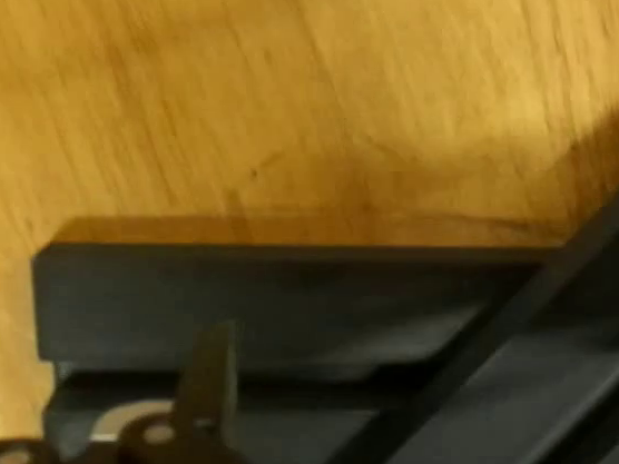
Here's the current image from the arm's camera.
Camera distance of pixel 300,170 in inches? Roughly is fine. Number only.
8
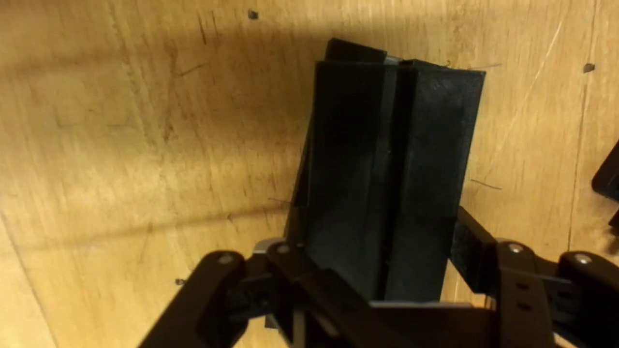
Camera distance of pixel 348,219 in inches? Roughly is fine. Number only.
6
